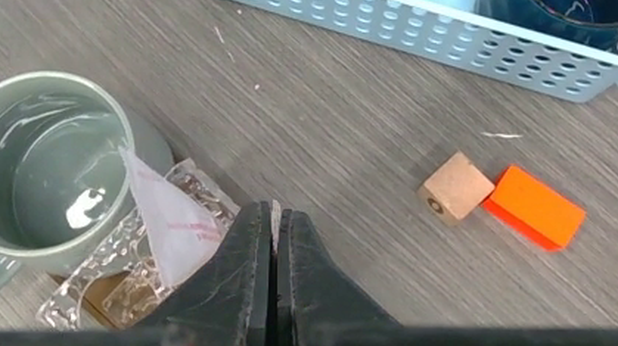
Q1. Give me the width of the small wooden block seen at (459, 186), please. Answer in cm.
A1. Something like 3.6 centimetres.

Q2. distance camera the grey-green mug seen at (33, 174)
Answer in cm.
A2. Close to 37.5 centimetres.

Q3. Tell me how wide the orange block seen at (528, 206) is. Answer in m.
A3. Somewhere near 0.032 metres.

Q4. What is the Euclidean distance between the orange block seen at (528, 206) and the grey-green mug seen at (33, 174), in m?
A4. About 0.290 metres.

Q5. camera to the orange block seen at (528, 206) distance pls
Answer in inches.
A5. The orange block seen at (528, 206) sits about 14.5 inches away.

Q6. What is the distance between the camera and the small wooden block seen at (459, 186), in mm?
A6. Estimated at 368 millimetres.

